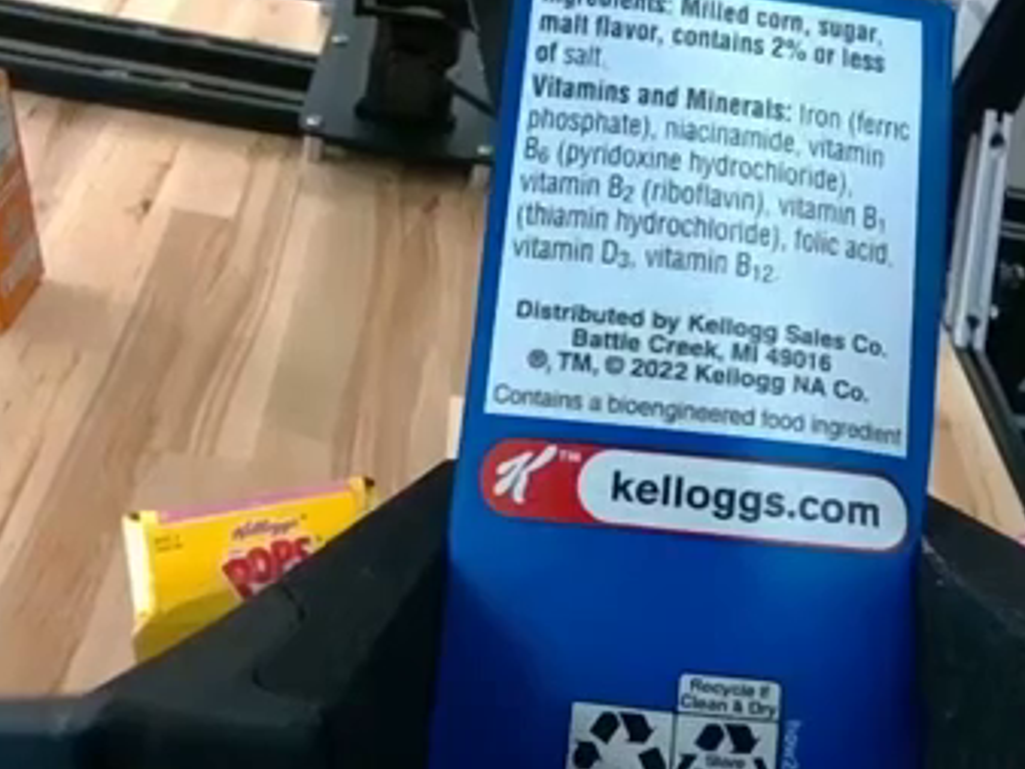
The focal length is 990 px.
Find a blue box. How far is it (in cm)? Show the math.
Location: (673, 697)
Edges: (468, 405), (929, 438)
Apparent size = sqrt((929 - 468)^2 + (438 - 405)^2) = 462 px
Real size ≈ 4.1 cm
Distance = focal length * real size / apparent size = 990 * 4.1 / 462 = 8.8 cm
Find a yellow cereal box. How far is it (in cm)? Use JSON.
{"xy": [214, 554], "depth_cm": 27.1}
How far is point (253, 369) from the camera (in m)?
0.488
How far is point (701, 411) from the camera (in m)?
0.086
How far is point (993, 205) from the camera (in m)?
0.652
